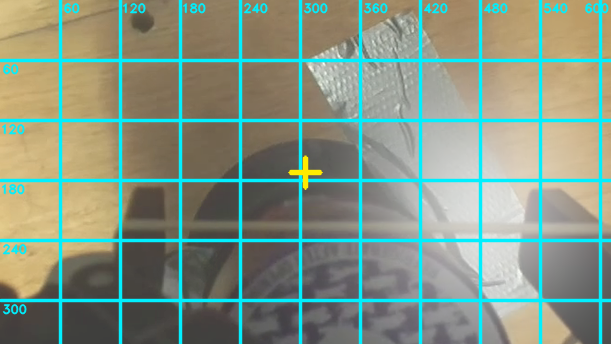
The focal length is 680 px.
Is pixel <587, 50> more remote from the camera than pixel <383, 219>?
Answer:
Yes
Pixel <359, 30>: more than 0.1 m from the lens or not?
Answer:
Yes
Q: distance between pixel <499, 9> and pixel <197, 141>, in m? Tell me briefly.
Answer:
Roughly 0.133 m in a straight line.
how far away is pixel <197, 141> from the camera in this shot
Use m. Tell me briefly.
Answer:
Roughly 0.276 m from the viewpoint.
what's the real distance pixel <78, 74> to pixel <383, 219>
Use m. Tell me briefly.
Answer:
~0.157 m
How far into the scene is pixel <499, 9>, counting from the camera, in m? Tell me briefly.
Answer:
Somewhere near 0.280 m.
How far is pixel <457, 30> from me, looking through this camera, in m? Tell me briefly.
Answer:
Maybe 0.279 m.
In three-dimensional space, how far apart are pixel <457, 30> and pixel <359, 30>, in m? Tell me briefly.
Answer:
I'd say 0.039 m.
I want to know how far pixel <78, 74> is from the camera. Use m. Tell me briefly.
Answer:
Somewhere near 0.272 m.
